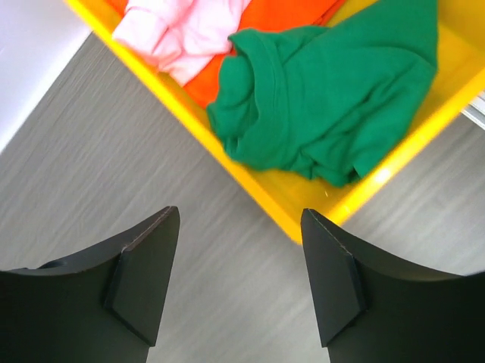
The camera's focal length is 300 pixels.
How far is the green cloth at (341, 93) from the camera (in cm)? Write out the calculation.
True size ≈ 17.8 cm
Edges: (219, 93), (427, 93)
Size in the image = 427 - 219 = 208 px
Distance = focal length · true size / size in the image = 300 · 17.8 / 208 = 25.7 cm
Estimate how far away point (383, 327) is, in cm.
6.5
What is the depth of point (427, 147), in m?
0.277
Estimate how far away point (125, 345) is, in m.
0.087
